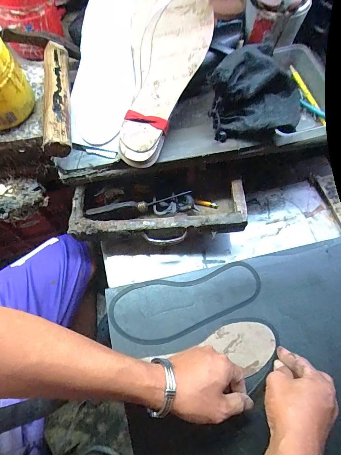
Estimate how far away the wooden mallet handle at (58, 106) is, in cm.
39.9
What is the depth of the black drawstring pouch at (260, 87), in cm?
40.0
